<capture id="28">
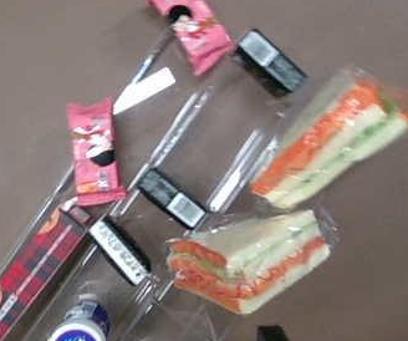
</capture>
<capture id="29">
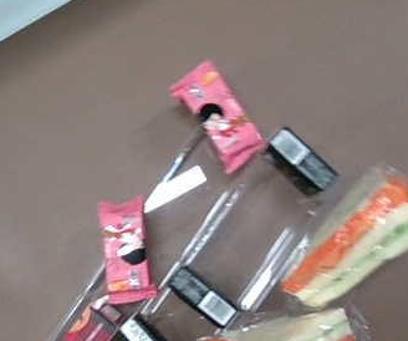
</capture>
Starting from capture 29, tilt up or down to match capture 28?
Down.
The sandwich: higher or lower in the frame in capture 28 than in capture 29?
Higher.
